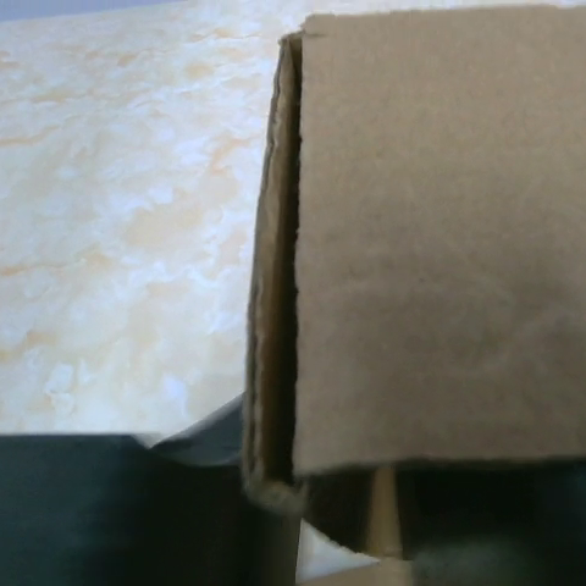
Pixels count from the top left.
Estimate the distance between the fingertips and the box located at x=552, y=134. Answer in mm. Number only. 97
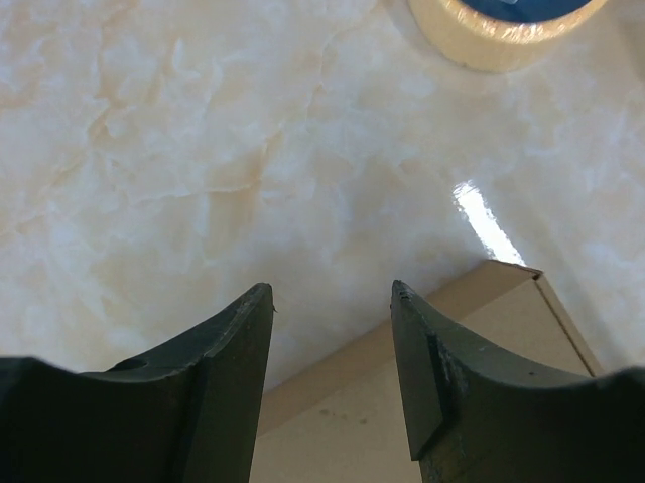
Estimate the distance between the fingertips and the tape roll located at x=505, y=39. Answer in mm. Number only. 149
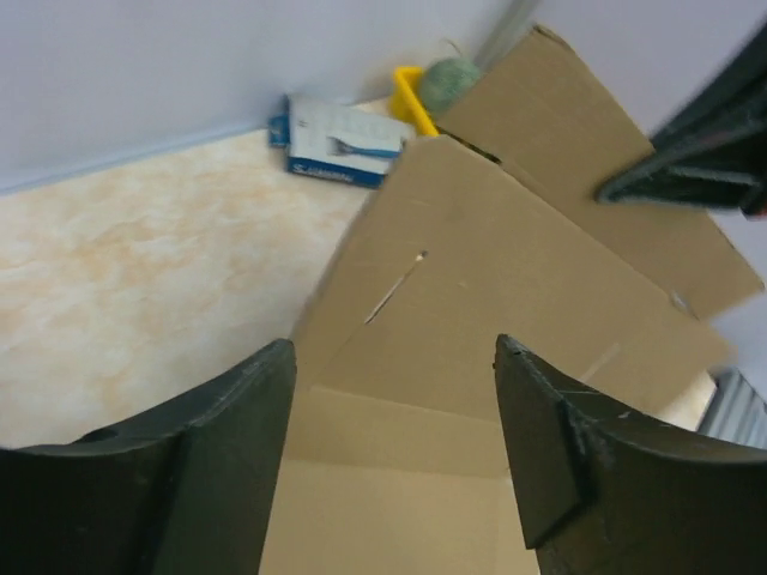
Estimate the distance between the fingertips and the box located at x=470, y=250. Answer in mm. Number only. 120
